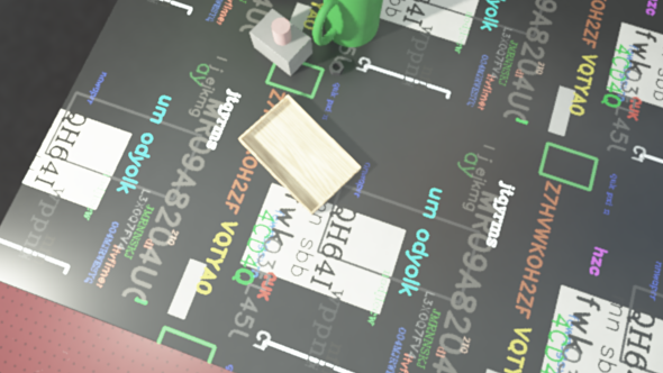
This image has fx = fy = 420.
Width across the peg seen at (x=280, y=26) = 21 mm
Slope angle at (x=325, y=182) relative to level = 0 degrees
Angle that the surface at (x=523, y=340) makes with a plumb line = 90 degrees
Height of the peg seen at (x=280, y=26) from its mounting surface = 24 mm
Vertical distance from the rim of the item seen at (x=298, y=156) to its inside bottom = 9 mm
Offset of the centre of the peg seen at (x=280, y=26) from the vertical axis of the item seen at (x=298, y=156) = 138 mm
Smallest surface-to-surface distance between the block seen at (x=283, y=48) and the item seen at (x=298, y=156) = 30 mm
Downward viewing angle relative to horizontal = 79 degrees
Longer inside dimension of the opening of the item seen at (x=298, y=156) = 124 mm
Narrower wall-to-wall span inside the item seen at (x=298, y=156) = 77 mm
